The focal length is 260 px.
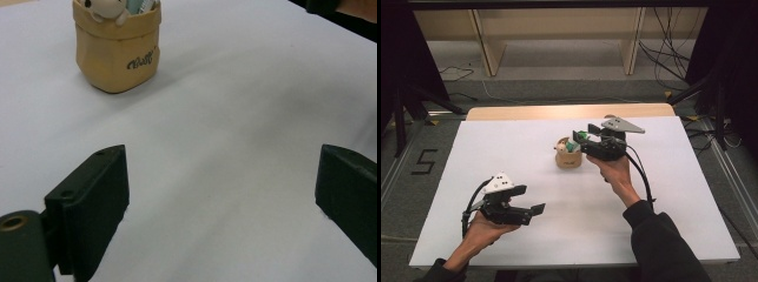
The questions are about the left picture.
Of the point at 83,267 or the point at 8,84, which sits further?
the point at 8,84

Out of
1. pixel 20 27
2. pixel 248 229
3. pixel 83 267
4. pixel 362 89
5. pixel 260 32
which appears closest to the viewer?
pixel 83 267

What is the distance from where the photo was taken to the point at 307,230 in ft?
0.65

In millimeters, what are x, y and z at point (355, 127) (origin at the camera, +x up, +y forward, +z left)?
(16, 287, -195)

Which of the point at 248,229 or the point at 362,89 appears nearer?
the point at 248,229

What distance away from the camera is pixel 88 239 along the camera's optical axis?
67mm

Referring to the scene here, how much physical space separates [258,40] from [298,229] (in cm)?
29.3

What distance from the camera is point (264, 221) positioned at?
198 mm

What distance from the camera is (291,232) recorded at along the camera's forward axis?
0.642ft

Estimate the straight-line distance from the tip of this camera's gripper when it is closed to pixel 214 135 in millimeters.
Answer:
137

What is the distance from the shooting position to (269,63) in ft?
1.14

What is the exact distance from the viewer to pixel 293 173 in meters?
0.23

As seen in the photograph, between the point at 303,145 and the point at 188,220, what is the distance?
14.6 centimetres

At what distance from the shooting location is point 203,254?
177mm

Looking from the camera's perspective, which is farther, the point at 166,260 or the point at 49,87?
the point at 49,87

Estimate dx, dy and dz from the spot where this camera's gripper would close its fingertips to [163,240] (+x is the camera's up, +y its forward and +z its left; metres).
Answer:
(-0.062, 0.067, 0.033)

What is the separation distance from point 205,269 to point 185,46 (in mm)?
275

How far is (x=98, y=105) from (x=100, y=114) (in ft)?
0.04

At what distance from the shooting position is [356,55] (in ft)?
1.33

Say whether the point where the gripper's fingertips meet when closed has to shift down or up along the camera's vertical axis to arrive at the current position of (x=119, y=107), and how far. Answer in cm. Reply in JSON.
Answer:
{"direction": "up", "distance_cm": 4.0}

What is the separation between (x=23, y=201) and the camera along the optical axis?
0.604 feet

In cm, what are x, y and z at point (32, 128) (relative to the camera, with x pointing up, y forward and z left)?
(1.1, 22.4, 13.3)

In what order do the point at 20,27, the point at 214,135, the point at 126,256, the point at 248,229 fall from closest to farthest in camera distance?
the point at 126,256, the point at 248,229, the point at 214,135, the point at 20,27

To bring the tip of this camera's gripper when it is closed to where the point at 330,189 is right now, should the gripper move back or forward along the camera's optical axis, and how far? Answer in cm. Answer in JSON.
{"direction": "back", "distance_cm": 2.6}

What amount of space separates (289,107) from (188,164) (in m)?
0.15

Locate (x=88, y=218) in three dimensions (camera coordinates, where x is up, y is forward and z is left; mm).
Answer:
(-20, 67, 26)

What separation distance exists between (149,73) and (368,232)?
0.802ft
